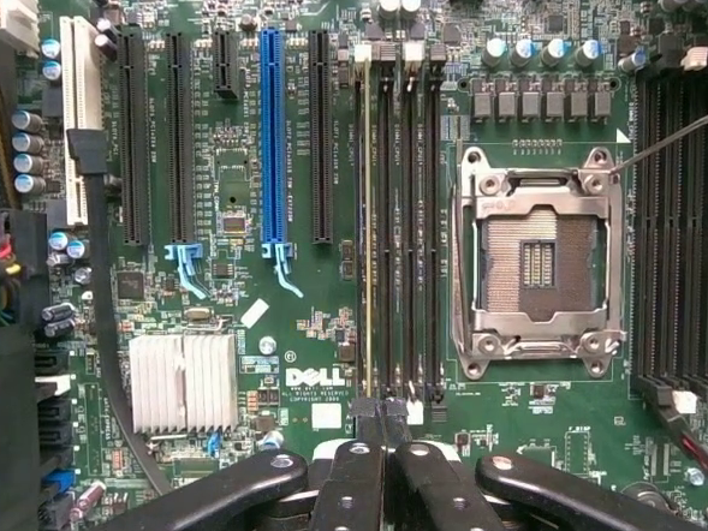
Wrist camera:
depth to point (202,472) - 21.6 cm
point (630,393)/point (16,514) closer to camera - Point (16,514)
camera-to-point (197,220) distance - 21.1 cm
